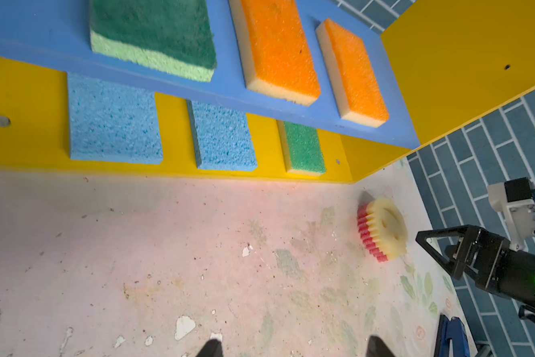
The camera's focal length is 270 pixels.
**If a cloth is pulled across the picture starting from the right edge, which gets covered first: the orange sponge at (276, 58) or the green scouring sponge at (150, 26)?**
the orange sponge

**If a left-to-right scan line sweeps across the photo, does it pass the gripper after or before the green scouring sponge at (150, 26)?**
after

